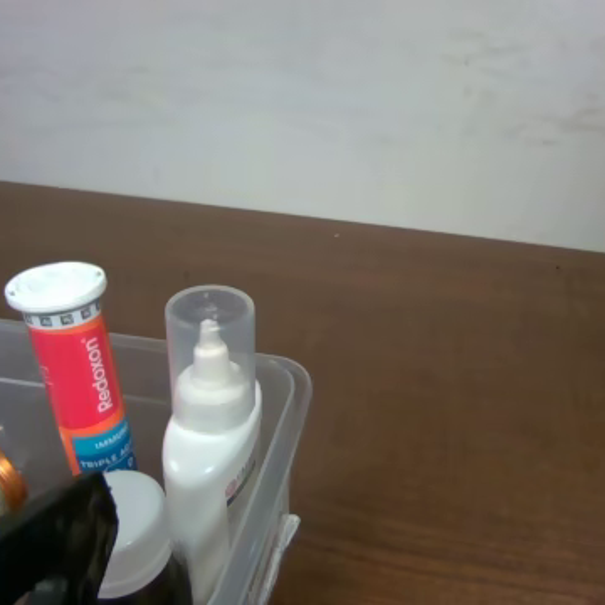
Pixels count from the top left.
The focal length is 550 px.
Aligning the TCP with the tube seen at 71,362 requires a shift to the left.
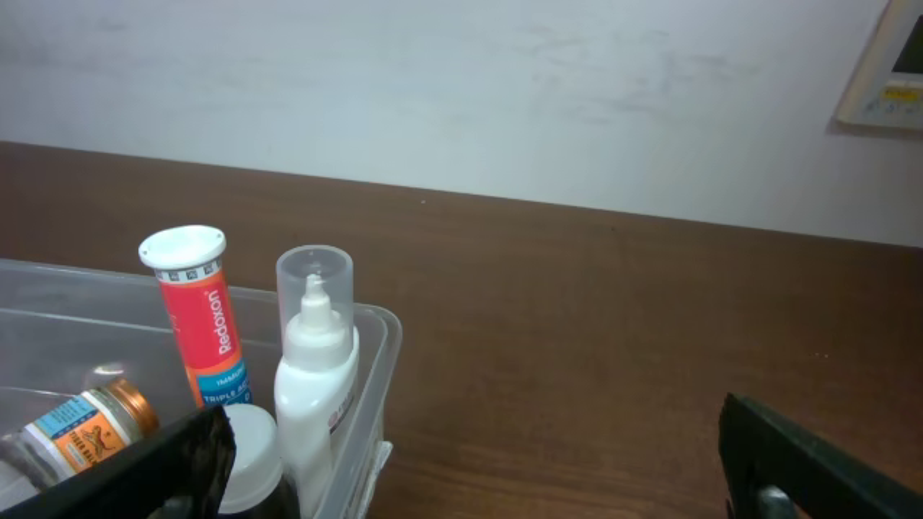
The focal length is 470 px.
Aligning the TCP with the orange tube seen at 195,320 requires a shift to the left.
